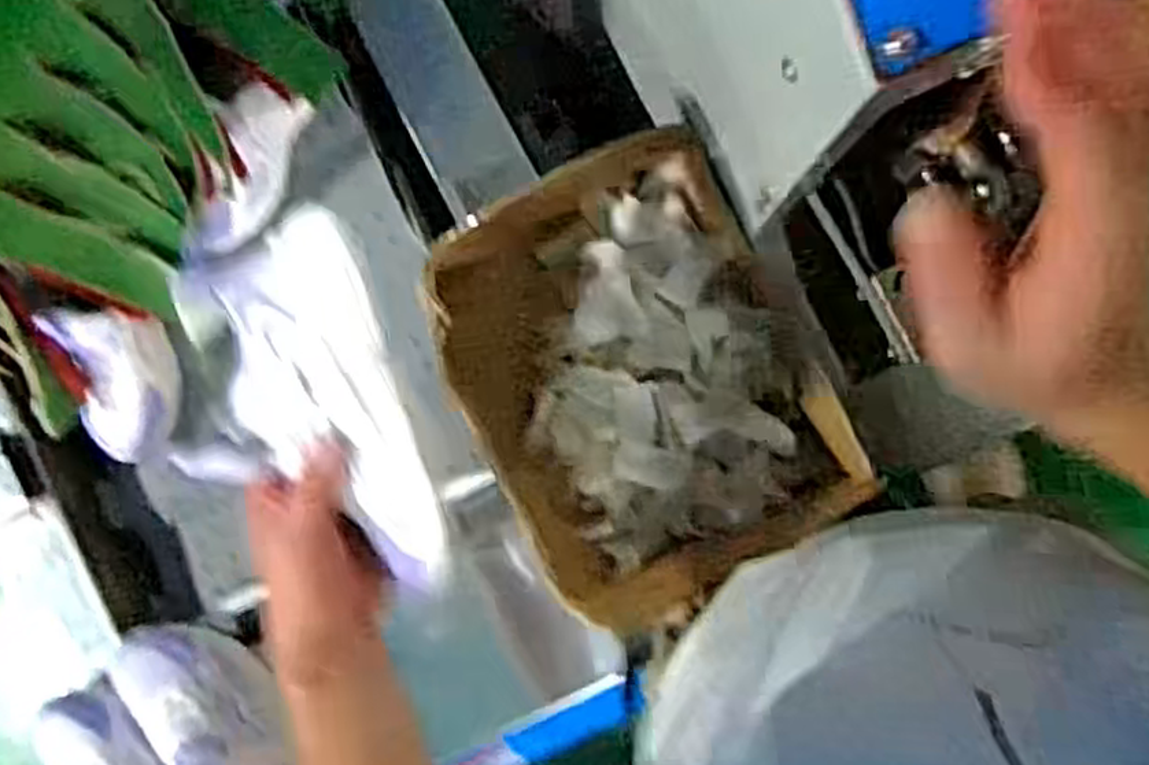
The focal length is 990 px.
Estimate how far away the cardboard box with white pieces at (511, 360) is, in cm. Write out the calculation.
Edges: (486, 207), (702, 603)
True span ≈ 35.1 cm
Span in pixels = √((702 - 486)² + (603 - 207)²) = 451 px
Depth = focal length · true span / span in pixels = 990 · 35.1 / 451 = 77.0 cm
